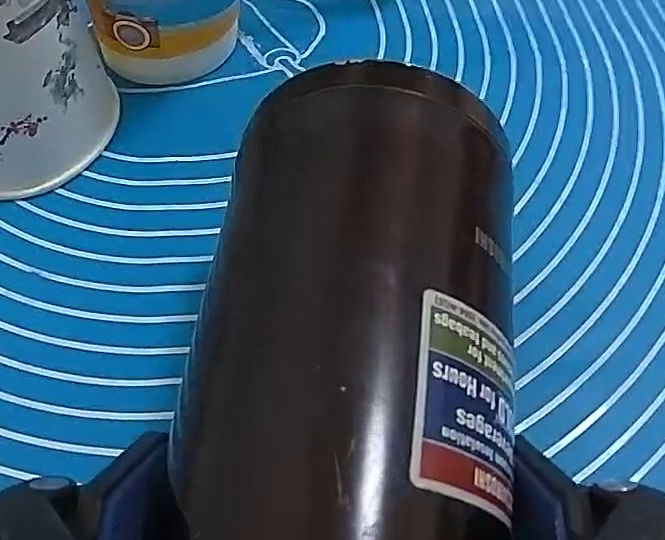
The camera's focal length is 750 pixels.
Find the real distance, not the image one, between the point at (552, 518) and the point at (51, 502).
My estimate is 7.2 cm.
What is the true 3D distance from the point at (589, 200) to the point at (591, 43)?
Around 8.7 cm.
What's the 3D distance the point at (432, 260) to the point at (541, 428)?
Just about 7.7 cm.
How far from the camera would you say the point at (589, 200) is?
Estimated at 22.6 cm.
Can you tell how far the point at (552, 518) is from the camera?
10.4 cm from the camera.
depth from camera for the point at (51, 502)
The point at (51, 502) sits about 9.4 cm away.
